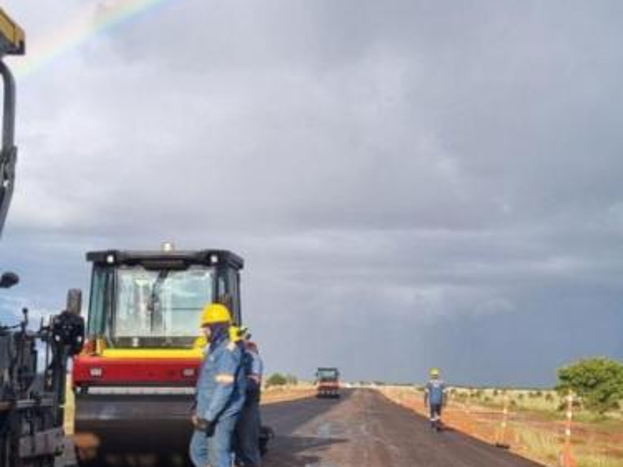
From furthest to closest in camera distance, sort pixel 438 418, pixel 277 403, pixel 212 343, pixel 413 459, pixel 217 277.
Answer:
1. pixel 277 403
2. pixel 438 418
3. pixel 413 459
4. pixel 217 277
5. pixel 212 343

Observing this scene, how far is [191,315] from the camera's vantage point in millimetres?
13004

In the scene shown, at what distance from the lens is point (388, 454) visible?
19.7 metres

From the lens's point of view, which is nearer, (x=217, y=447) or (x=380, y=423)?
(x=217, y=447)

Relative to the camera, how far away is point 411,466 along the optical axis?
1738 cm

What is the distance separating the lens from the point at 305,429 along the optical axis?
28.2 meters

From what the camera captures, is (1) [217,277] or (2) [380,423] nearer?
(1) [217,277]

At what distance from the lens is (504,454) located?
2130 centimetres

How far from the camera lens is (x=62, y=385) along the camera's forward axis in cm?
883

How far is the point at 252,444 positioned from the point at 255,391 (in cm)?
67

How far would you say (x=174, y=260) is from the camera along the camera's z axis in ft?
42.8

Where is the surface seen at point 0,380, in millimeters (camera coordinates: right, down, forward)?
(-2135, 1008, 7019)

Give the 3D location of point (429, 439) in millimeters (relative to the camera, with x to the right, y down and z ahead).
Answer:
(2859, 4993, 25390)

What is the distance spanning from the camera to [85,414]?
1196cm

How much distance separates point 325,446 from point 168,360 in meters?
9.94

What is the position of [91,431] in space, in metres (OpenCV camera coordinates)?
(-2.56, 2.31, 11.98)

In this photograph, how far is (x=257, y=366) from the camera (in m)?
13.0

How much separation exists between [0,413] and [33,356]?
1.01 m

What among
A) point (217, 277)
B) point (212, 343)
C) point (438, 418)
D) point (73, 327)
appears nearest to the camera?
point (73, 327)

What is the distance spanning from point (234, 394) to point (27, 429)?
2845mm

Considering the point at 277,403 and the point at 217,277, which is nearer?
the point at 217,277

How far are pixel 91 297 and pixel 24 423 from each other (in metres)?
5.54

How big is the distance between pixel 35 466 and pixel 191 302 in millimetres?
5001
